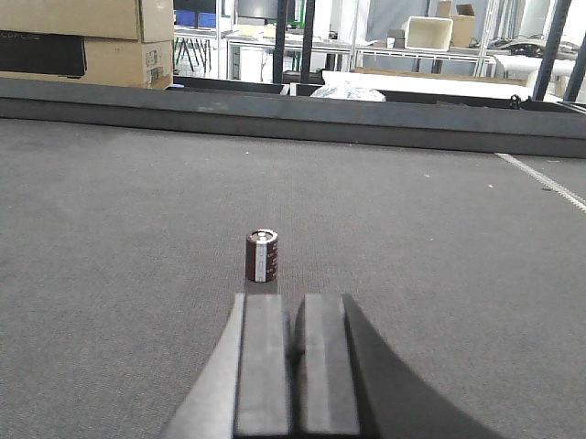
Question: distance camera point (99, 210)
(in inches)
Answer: 21.6 in.

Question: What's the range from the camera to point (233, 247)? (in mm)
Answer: 491 mm.

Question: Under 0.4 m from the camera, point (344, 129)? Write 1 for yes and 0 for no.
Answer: 0

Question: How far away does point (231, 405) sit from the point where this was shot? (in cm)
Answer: 7.8 cm.

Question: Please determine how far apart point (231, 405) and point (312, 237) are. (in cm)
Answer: 44.9 cm.

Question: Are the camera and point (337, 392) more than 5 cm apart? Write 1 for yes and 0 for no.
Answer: 1

